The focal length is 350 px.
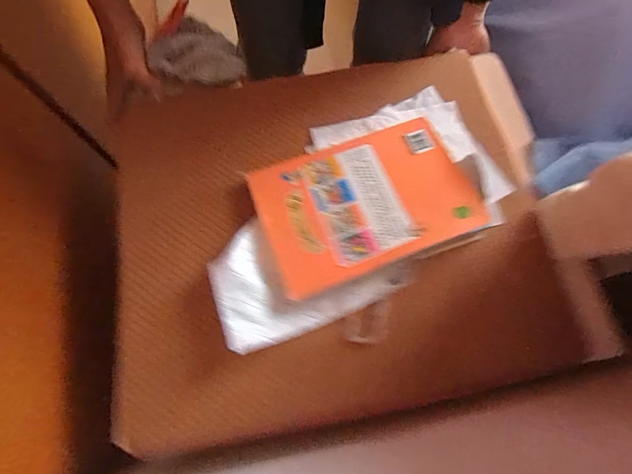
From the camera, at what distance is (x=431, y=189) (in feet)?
1.185

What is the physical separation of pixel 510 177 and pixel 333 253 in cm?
22.4

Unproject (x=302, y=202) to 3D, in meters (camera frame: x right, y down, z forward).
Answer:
(-0.014, -0.035, 0.359)

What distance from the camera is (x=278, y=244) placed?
1.127 feet

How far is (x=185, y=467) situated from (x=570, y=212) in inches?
16.35

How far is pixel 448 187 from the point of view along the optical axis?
0.359 metres

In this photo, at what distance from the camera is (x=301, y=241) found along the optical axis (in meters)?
0.343

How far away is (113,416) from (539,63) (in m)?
0.655

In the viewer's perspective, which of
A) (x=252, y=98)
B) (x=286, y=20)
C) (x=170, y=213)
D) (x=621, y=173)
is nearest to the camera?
(x=621, y=173)

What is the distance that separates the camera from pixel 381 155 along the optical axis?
376mm

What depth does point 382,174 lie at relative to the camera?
0.367m

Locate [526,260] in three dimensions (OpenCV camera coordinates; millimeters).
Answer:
(221, 25, 366)

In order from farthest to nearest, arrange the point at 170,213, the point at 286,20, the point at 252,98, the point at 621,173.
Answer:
the point at 286,20, the point at 252,98, the point at 170,213, the point at 621,173

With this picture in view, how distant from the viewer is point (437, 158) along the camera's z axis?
1.223ft

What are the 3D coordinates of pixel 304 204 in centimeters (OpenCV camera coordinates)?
(-1.2, -3.4, 35.8)

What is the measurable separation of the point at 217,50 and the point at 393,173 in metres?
0.259

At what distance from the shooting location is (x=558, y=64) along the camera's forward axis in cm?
45.7

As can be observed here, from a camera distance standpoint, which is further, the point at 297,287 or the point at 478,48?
the point at 478,48

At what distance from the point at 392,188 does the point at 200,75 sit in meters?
0.262

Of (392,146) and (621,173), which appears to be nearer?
(621,173)

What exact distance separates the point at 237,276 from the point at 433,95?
0.308 m

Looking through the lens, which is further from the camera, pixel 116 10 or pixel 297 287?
pixel 116 10

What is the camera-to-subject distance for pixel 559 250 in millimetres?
339
